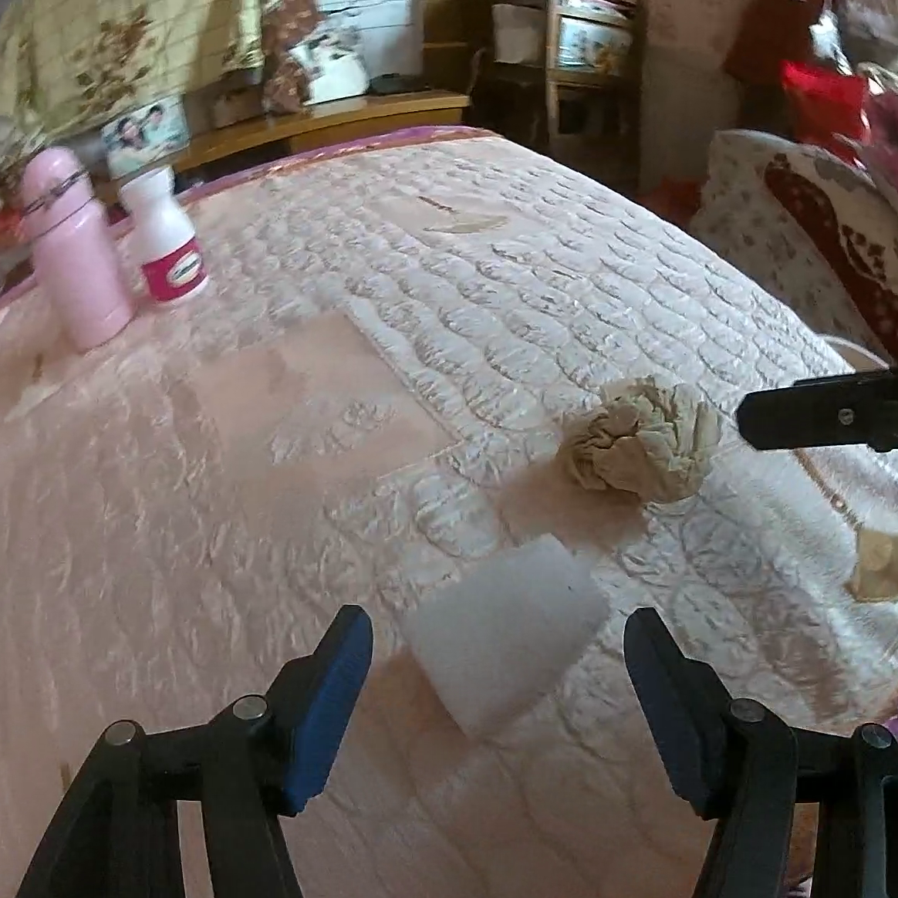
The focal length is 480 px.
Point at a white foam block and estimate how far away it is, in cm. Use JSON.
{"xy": [504, 639], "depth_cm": 13.2}
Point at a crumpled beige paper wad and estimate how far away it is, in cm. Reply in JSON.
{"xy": [639, 446], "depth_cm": 17.2}
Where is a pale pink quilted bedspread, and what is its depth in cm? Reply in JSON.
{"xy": [211, 477], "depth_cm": 19.5}
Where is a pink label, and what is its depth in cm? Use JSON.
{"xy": [175, 273], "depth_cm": 25.7}
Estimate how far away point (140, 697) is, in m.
0.136
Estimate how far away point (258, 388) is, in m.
0.227
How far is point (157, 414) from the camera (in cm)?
21.6
